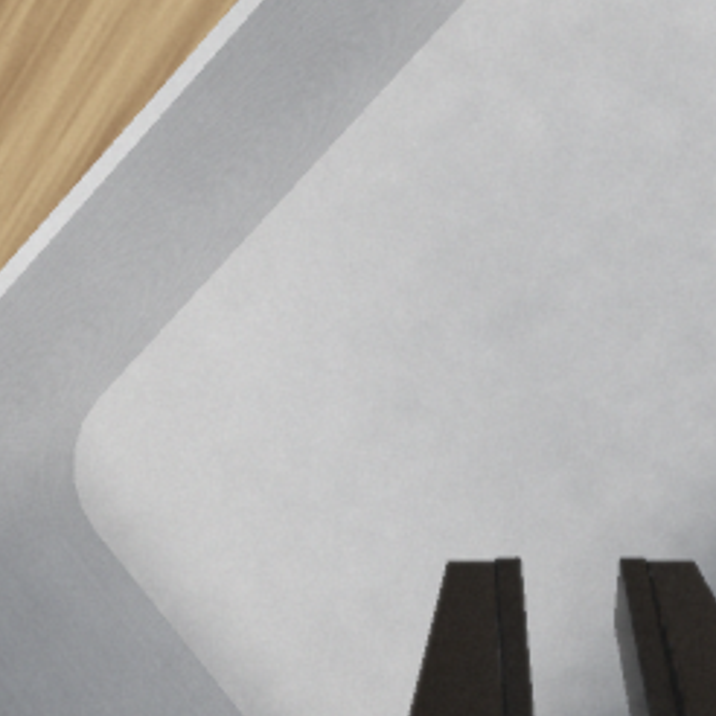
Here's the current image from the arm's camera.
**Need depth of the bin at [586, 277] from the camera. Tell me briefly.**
257 mm or so.

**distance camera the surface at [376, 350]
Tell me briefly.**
About 275 mm.

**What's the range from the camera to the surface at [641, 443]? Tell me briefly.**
Close to 255 mm.

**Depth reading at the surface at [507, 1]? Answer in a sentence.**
It's roughly 259 mm from the lens.

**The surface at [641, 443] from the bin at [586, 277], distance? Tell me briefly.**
About 38 mm apart.

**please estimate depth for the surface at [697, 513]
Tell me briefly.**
About 252 mm from the camera.

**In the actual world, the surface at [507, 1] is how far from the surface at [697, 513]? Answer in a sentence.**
They're about 122 mm apart.

